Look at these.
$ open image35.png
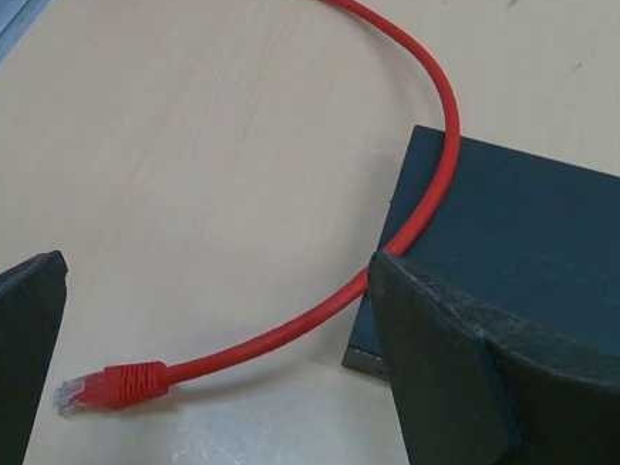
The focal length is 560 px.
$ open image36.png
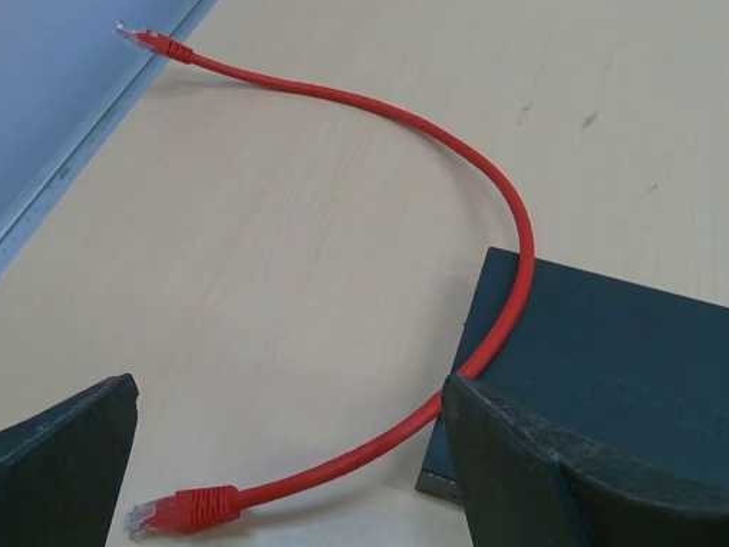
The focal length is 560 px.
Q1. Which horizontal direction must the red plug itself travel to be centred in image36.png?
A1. Right.

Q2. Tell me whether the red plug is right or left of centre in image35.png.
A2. Left.

